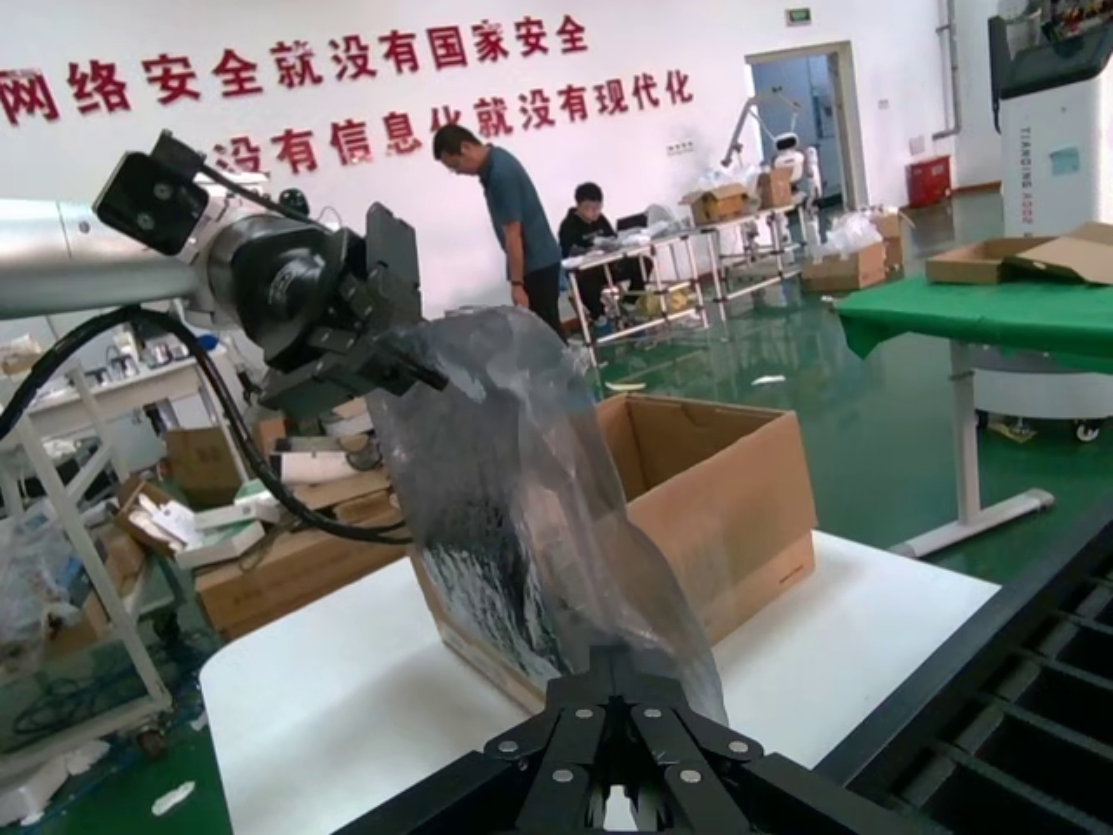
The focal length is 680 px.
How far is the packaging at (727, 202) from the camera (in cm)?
485.2
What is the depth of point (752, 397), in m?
3.295
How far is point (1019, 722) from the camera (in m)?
0.306
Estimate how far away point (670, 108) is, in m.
5.631
